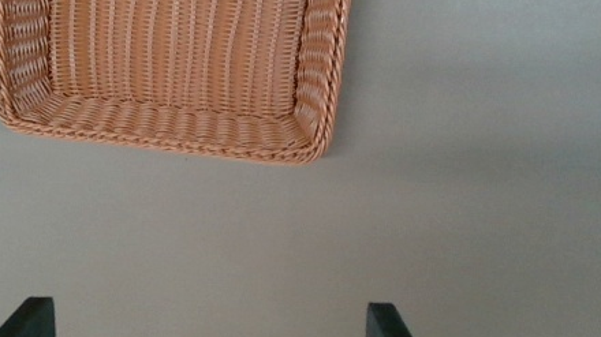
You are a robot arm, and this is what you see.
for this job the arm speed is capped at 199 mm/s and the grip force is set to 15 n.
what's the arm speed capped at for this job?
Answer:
the arm speed is capped at 199 mm/s.
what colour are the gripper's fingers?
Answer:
dark grey or black
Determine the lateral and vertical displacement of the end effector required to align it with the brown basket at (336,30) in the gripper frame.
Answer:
Right: 9.7 centimeters and up: 12.8 centimeters
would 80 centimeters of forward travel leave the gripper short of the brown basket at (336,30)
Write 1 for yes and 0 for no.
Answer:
0
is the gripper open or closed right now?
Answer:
open
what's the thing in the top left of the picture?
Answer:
a woven basket
